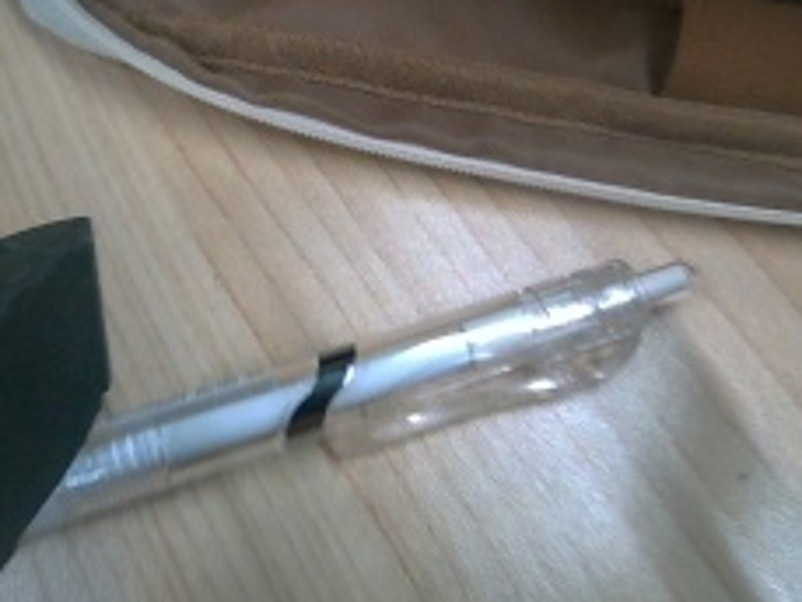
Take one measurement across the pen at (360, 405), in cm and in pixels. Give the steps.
Real span ≈ 1.5 cm
Endpoints: (343, 349), (373, 446)
Span in the image = √((373 - 343)² + (446 - 349)²) = 102 px
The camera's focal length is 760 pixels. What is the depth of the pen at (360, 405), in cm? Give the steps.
Depth = focal length × real span / span in the image = 760 × 1.5 / 102 = 11.2 cm
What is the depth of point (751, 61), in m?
0.12
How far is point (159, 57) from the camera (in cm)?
12.7
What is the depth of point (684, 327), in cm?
12.1
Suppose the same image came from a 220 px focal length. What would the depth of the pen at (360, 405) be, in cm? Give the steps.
Depth = focal length × real span / span in the image = 220 × 1.5 / 102 = 3.2 cm
